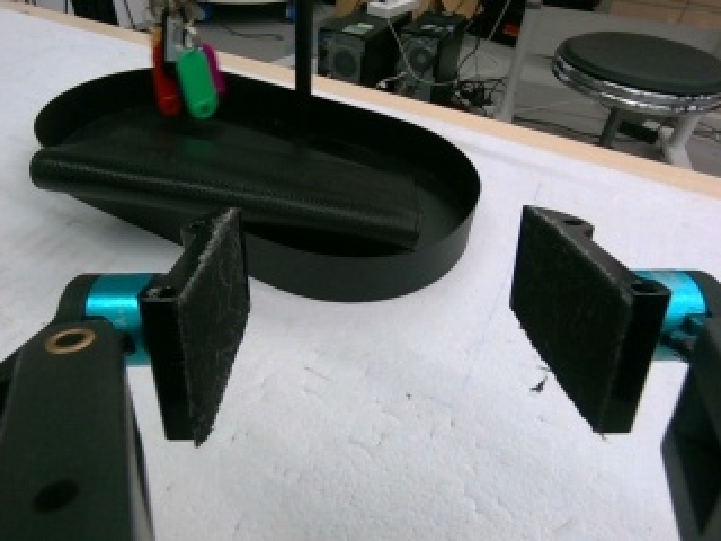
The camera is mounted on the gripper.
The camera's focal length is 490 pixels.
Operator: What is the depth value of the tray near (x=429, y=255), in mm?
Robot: 238 millimetres.
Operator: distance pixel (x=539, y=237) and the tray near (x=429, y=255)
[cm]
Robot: 13.6 centimetres.
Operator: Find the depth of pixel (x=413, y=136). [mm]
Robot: 329 millimetres.
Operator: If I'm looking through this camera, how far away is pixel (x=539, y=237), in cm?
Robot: 10.2 centimetres.
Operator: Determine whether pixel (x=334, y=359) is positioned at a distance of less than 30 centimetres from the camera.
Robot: Yes.
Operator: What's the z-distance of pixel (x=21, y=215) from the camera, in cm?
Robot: 27.6 centimetres.
